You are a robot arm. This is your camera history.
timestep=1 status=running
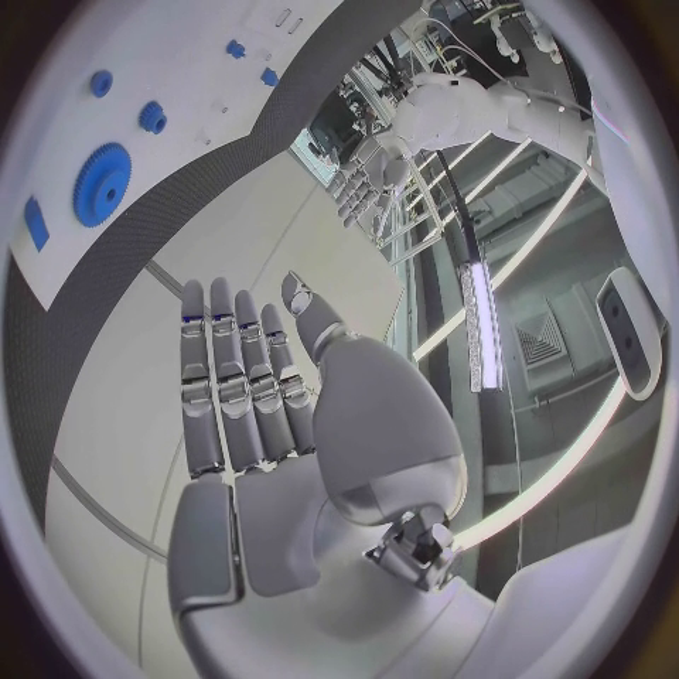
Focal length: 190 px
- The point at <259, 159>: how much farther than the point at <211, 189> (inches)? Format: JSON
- {"estimate_in": 4.9}
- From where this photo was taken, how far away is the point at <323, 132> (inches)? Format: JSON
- {"estimate_in": 53.9}
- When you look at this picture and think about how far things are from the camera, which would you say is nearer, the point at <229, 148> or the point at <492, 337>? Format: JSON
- {"estimate": "point at <229, 148>"}
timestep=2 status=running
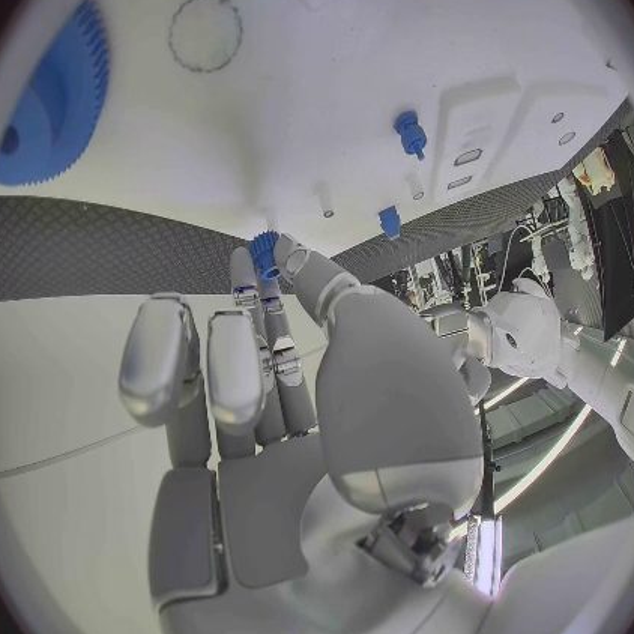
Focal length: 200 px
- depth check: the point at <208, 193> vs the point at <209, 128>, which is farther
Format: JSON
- {"estimate": "point at <208, 193>"}
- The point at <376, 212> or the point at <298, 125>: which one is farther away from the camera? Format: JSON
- {"estimate": "point at <376, 212>"}
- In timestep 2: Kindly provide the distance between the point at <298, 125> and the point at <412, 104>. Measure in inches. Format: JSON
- {"estimate_in": 2.5}
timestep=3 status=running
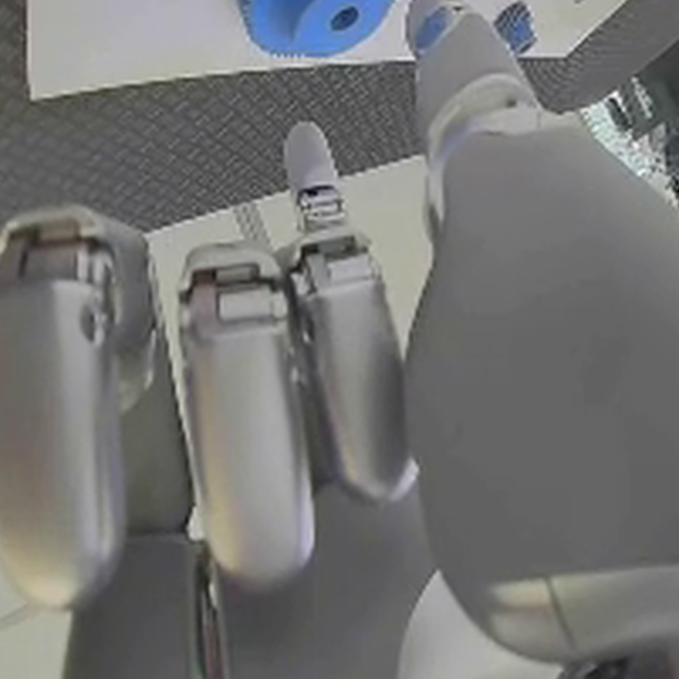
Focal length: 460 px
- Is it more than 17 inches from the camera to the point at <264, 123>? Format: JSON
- {"estimate": false}
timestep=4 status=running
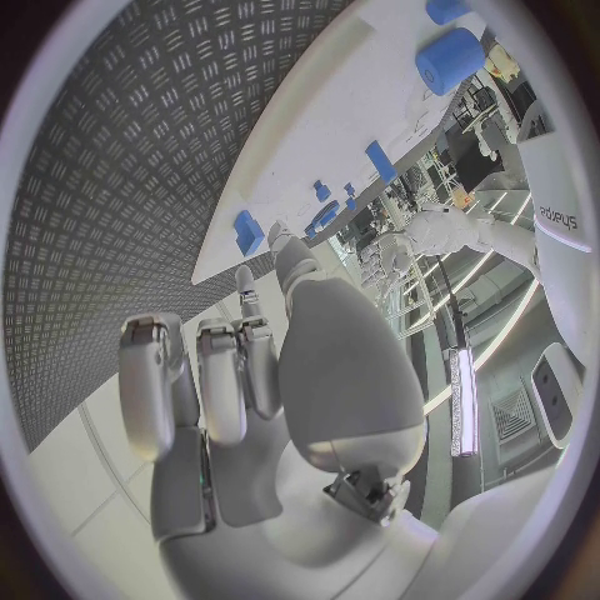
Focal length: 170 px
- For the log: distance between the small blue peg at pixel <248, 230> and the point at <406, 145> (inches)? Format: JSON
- {"estimate_in": 12.4}
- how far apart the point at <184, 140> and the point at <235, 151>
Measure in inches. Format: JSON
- {"estimate_in": 1.4}
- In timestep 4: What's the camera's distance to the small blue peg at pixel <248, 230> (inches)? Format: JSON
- {"estimate_in": 5.1}
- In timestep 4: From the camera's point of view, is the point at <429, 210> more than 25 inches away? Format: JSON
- {"estimate": false}
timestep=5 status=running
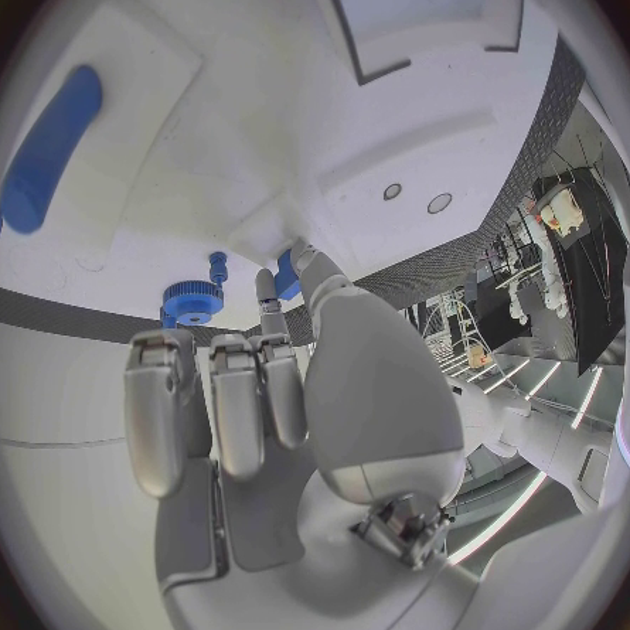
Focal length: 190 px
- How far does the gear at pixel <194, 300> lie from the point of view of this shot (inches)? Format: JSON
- {"estimate_in": 6.4}
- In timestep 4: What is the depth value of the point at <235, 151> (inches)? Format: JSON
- {"estimate_in": 3.3}
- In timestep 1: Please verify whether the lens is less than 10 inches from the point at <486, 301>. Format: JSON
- {"estimate": false}
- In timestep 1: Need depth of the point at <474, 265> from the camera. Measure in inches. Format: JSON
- {"estimate_in": 22.1}
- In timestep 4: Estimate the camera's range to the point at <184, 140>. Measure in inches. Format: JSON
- {"estimate_in": 2.2}
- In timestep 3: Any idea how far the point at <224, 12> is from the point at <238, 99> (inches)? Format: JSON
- {"estimate_in": 2.6}
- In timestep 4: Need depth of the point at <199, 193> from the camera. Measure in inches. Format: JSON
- {"estimate_in": 3.6}
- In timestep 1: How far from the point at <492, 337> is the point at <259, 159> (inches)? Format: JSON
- {"estimate_in": 33.5}
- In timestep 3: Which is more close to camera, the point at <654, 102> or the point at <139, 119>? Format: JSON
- {"estimate": "point at <139, 119>"}
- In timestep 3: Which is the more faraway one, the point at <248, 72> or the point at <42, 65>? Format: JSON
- {"estimate": "point at <248, 72>"}
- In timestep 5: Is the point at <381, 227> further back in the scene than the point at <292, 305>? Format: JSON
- {"estimate": false}
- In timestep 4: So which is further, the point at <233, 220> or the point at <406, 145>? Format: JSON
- {"estimate": "point at <406, 145>"}
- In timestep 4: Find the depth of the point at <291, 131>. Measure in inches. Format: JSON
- {"estimate_in": 2.9}
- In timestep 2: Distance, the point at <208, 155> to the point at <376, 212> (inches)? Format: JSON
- {"estimate_in": 6.7}
